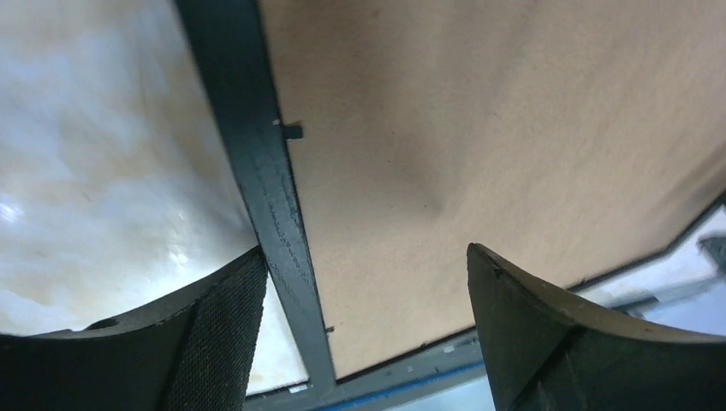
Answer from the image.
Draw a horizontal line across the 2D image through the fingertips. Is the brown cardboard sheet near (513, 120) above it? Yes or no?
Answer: yes
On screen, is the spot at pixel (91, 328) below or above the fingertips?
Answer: below
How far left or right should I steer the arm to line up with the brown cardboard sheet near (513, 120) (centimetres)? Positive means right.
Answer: 5.6
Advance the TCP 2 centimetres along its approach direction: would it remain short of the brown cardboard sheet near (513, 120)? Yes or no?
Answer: yes
